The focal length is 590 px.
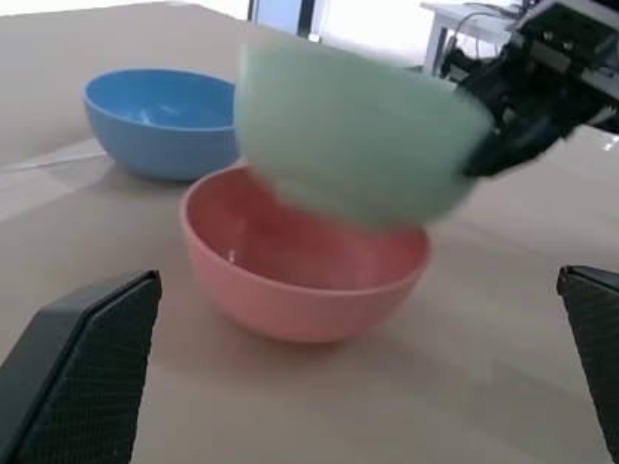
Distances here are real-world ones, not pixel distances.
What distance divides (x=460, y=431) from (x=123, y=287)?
0.223 meters

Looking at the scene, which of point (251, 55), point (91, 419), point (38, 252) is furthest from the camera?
point (38, 252)

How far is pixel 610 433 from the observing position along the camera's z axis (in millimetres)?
86

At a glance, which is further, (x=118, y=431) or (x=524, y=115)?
(x=524, y=115)

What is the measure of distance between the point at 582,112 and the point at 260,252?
188 mm

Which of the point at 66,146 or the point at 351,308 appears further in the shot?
the point at 66,146

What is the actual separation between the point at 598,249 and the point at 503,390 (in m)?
0.217

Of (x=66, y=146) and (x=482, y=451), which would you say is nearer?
(x=482, y=451)

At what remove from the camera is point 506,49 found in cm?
29.9

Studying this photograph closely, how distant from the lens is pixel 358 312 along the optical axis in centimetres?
28.1

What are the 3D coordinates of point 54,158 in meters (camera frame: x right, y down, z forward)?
(-0.192, -0.055, 0.443)

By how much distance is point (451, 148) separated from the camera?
24.9 cm

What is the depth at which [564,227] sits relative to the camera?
0.488m

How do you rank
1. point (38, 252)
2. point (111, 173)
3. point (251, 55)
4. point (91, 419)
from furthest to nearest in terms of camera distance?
1. point (111, 173)
2. point (38, 252)
3. point (251, 55)
4. point (91, 419)

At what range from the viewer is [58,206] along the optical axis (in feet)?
1.274

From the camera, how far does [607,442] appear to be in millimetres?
88

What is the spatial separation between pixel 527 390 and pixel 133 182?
0.296 m

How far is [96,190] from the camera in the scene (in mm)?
412

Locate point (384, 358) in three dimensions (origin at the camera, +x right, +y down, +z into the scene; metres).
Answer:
(0.038, 0.065, 0.301)

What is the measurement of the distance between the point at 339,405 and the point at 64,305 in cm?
20.8

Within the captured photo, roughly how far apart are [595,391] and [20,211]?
36.9 centimetres

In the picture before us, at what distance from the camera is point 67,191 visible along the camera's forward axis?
1.329ft

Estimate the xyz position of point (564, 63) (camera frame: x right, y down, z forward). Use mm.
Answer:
(118, -78, 272)
